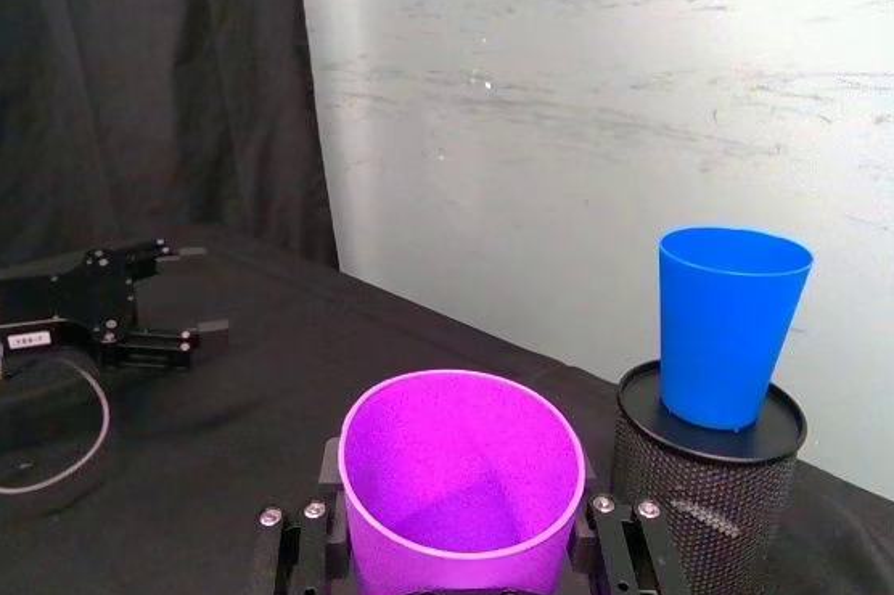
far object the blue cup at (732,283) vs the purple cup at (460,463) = the blue cup
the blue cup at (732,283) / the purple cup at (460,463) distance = 15.5 centimeters
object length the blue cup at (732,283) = 9.5 centimeters
